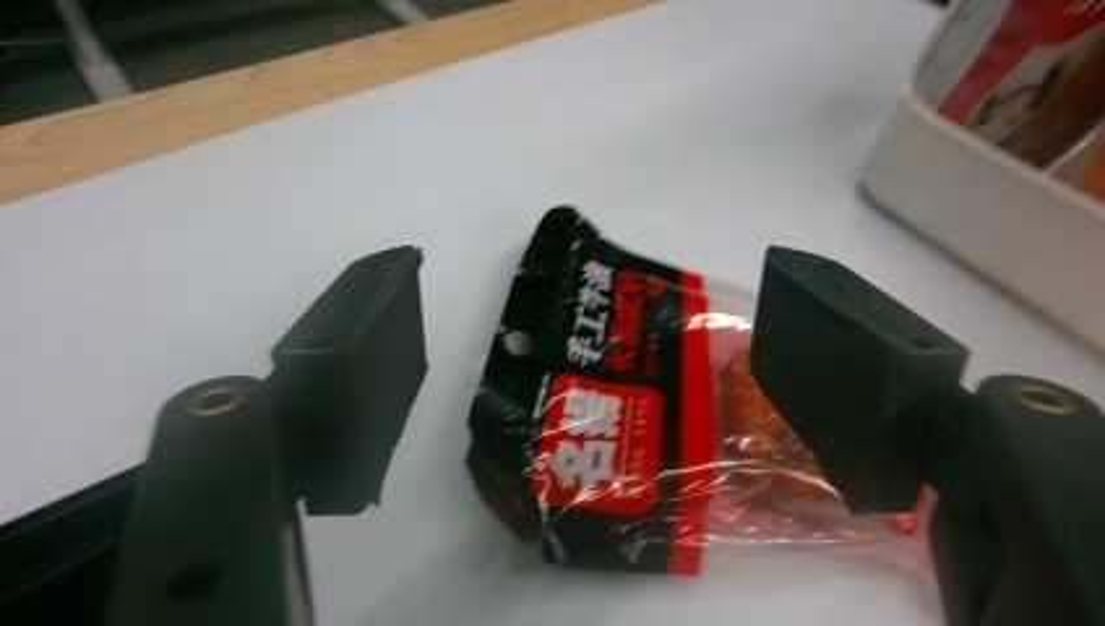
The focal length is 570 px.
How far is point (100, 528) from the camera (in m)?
0.06
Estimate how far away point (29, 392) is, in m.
0.15
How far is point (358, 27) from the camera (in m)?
1.57
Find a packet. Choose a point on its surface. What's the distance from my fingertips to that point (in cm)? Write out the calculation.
Where the fingertips would meet: at (577, 288), depth: about 10.8 cm
Packet: at (642, 462), depth: about 15.1 cm
Forward = object depth - fingertip depth = 15.1 - 10.8 = 4.3 cm
Right of the fingertips: about 1.9 cm
Down from the fingertips: about 4.5 cm
Distance = sqrt(forward^2 + right^2 + down^2) = sqrt(4.3^2 + 1.9^2 + 4.5^2) = 6.5 cm
